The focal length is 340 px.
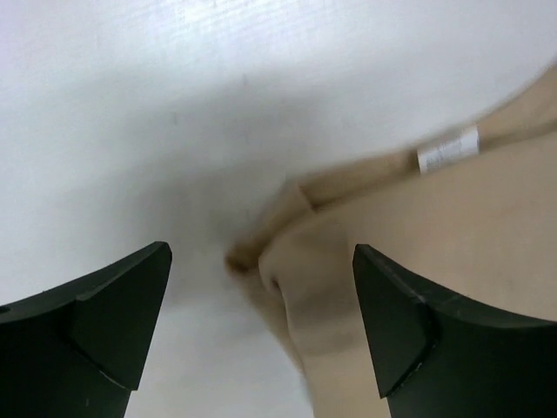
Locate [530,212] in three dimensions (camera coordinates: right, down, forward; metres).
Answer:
(0.144, 0.000, 0.188)

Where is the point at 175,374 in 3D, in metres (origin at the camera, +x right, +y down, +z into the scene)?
(-0.063, 0.106, 0.221)

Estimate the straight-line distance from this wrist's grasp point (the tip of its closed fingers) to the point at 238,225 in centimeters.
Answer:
3.5

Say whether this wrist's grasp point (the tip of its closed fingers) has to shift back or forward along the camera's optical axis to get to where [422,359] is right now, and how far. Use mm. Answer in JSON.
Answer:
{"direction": "back", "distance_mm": 69}

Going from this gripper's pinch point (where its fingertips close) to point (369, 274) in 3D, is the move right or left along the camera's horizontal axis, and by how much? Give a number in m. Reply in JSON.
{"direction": "right", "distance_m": 0.041}

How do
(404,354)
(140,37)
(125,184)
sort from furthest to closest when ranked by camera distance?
(125,184) → (140,37) → (404,354)

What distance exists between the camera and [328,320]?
0.603 feet

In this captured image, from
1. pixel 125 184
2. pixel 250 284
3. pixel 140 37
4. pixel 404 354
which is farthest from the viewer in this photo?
pixel 250 284

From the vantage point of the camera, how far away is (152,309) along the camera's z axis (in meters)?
0.131

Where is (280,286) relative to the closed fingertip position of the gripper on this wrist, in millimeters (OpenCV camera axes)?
(10, 22, 29)

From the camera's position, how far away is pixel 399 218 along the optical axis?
176mm

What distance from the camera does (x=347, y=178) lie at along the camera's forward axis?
0.174 metres

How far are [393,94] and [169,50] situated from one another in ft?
0.338

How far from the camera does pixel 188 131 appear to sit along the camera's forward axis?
15.9cm

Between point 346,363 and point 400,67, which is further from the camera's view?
point 346,363

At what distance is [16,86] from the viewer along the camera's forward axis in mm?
146

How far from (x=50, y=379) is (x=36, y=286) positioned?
141 millimetres

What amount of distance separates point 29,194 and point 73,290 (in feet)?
0.339

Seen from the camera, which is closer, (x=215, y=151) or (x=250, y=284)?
(x=215, y=151)

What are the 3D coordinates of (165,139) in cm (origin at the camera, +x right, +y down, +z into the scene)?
(-5.0, -3.4, 16.0)

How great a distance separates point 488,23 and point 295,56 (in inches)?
3.45

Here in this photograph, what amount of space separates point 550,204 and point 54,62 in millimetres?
259

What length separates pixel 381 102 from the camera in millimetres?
161

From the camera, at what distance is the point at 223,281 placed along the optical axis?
195mm

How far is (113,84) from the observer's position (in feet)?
0.488

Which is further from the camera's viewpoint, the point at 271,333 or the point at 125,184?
the point at 271,333

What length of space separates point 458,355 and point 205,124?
13.4cm
